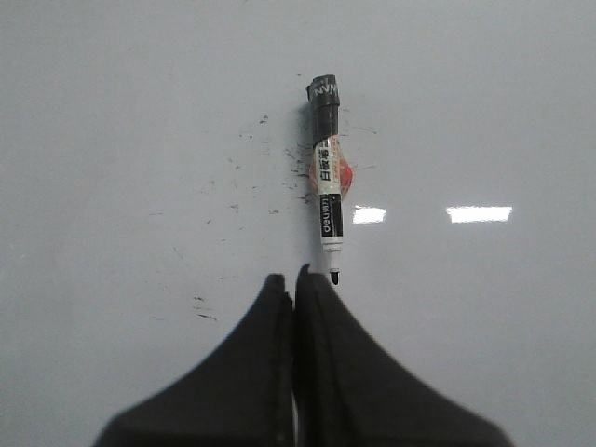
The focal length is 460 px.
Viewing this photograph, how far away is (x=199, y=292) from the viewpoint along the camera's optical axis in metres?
0.33

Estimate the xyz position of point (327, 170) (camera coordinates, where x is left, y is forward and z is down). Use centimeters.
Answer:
(-1.9, 30.0, -2.1)

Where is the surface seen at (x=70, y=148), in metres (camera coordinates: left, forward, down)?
(0.167, 0.337, -0.040)

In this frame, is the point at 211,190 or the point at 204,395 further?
the point at 211,190

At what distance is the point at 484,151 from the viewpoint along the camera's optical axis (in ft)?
1.06

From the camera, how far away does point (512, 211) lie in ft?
1.04

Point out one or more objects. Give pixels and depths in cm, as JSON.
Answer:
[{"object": "black-and-white marker", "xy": [328, 186], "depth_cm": 29.8}]

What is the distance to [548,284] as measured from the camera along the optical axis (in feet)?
1.03

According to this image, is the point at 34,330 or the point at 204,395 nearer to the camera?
the point at 204,395

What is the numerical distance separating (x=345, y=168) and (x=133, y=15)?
19.6 cm

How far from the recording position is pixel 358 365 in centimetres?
7.3

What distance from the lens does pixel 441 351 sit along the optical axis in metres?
0.31

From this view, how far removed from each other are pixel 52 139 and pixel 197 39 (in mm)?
129

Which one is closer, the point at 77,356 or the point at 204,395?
the point at 204,395

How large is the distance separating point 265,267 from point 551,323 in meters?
0.20

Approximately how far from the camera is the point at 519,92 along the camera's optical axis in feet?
1.07

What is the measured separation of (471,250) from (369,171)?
8.9 cm

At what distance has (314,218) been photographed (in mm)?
325
